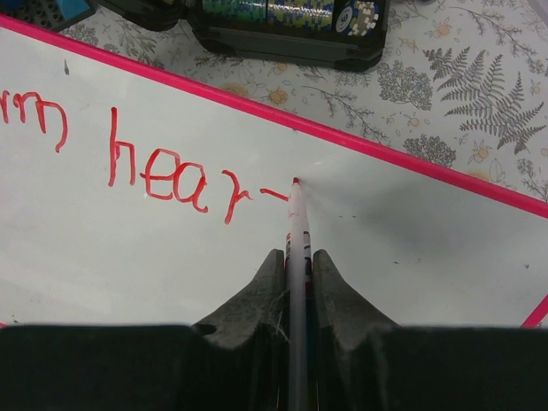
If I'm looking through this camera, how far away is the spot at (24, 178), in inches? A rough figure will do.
11 inches

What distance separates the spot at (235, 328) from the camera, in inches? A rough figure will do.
3 inches

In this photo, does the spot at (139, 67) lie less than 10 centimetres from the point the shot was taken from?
nope

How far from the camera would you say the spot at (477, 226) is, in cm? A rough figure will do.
17 centimetres

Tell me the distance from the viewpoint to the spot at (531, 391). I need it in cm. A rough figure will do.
3 centimetres

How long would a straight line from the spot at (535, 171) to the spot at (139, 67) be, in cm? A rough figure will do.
40 centimetres

